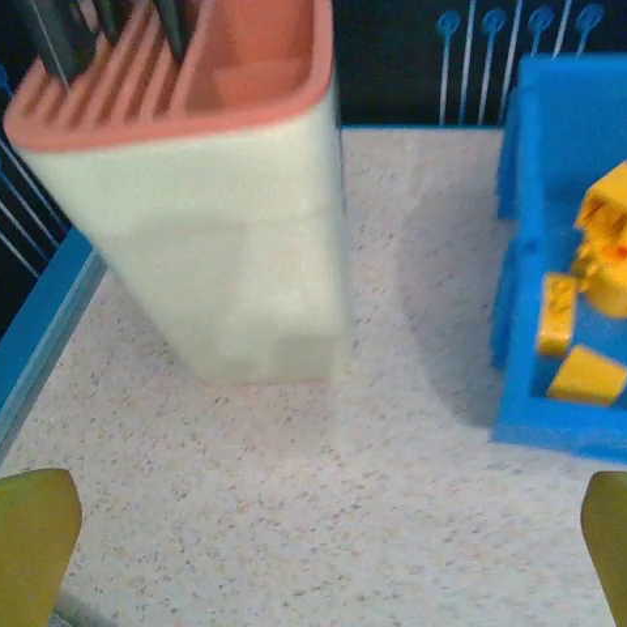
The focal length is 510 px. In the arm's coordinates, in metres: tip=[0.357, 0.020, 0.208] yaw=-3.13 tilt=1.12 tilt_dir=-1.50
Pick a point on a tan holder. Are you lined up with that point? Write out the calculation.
Tan holder: pixel (217, 222)
Spot straight below the gripper: (373, 623)
Offset right in the picture ≈ -0.053 m
Offset up in the picture ≈ 0.132 m
Picture right, in the arm's axes = (cos(yaw), sin(yaw)) = (cos(-3.13), sin(-3.13)) = (-1.000, -0.012)
Picture up, in the arm's axes = (-sin(yaw), cos(yaw)) = (0.012, -1.000)
Move = offset right × picture right + offset up × picture up = -0.053 × (-1.000, -0.012) + 0.132 × (0.012, -1.000) = (0.055, -0.131) m
Goal = tip + move = (0.357, 0.020) + (0.055, -0.131) = (0.412, -0.111) m
Distance to move = √(0.055² + (-0.131)²) = 0.142 m
Lined up (within 0.02 m)? 0.142 ≥ 0.02, so no
